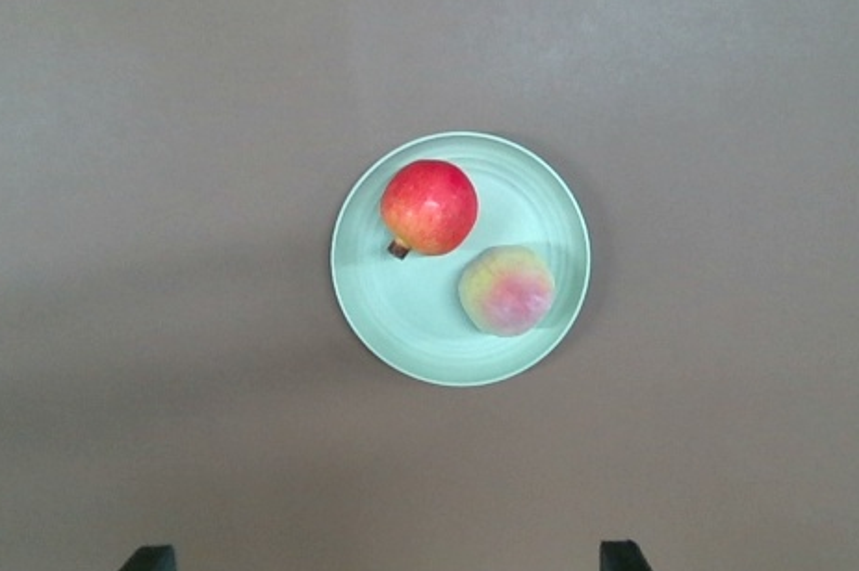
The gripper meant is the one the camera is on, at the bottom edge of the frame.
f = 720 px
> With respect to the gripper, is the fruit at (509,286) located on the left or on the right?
right
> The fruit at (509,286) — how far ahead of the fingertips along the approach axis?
426 millimeters
